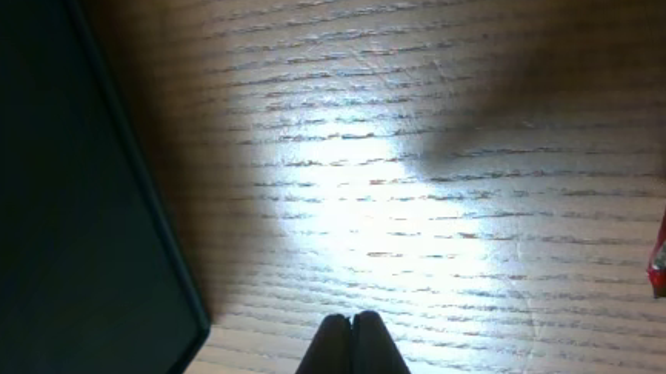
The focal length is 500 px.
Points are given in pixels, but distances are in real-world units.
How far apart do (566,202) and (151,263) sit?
11.1 centimetres

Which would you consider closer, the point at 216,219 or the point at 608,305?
the point at 608,305

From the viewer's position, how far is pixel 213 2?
0.363ft

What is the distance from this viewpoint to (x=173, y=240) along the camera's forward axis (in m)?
0.15

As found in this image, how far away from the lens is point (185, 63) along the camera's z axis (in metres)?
0.12

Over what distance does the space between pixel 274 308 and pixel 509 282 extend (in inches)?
2.74

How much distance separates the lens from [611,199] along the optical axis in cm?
10.1

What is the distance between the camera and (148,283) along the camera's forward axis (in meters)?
0.14

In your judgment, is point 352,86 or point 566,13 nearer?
point 566,13

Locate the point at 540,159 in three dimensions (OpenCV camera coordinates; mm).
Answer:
(43, -6, 102)

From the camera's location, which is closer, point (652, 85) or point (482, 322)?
point (652, 85)

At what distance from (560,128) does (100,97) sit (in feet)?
0.36

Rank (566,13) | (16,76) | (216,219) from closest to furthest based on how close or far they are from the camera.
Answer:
(566,13) < (16,76) < (216,219)

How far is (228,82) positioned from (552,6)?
7.2 cm

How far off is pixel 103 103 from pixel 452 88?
0.290ft

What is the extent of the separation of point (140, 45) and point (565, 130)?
0.10 metres

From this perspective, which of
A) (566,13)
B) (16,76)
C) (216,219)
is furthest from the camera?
(216,219)

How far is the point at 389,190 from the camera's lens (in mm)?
118

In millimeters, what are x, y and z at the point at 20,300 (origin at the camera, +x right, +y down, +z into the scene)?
(-67, 24, 109)

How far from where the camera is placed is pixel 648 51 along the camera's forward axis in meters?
0.09

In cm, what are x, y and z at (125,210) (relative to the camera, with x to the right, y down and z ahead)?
(-5.6, 0.6, 13.6)

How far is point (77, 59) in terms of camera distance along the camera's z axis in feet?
0.40

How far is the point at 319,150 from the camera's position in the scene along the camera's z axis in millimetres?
120
